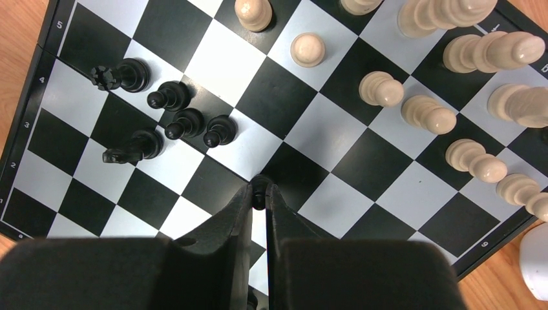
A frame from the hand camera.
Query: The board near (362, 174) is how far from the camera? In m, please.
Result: around 0.153 m
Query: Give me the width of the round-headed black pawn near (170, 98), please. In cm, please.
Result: around 1.5 cm
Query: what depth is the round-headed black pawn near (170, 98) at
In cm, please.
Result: around 14.0 cm
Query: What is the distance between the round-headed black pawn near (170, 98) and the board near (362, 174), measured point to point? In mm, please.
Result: around 109 mm
